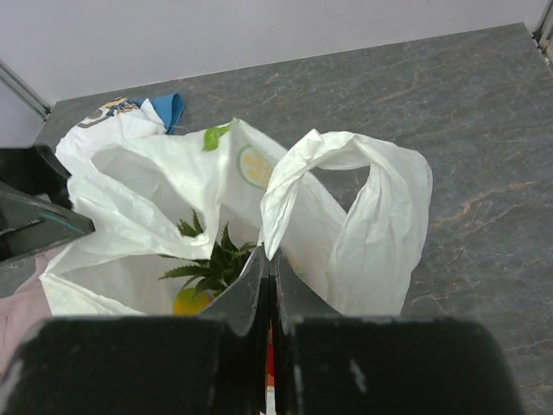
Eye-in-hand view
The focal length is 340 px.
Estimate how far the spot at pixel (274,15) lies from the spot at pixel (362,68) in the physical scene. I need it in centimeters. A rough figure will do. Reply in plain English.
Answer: distance from the spot at pixel (362,68) to the spot at pixel (274,15) is roughly 21 centimeters
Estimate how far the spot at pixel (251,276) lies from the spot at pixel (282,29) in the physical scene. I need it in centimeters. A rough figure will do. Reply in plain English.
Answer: distance from the spot at pixel (282,29) to the spot at pixel (251,276) is roughly 70 centimeters
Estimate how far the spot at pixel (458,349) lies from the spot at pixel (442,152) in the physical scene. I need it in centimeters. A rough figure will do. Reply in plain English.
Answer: distance from the spot at pixel (442,152) to the spot at pixel (458,349) is roughly 57 centimeters
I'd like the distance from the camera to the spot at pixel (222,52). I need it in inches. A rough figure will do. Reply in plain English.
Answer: The spot at pixel (222,52) appears at a camera distance of 29 inches.
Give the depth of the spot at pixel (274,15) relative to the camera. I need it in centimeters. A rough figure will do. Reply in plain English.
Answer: From the viewpoint of this photo, the spot at pixel (274,15) is 67 centimeters away.
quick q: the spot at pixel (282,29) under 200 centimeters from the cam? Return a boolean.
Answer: True
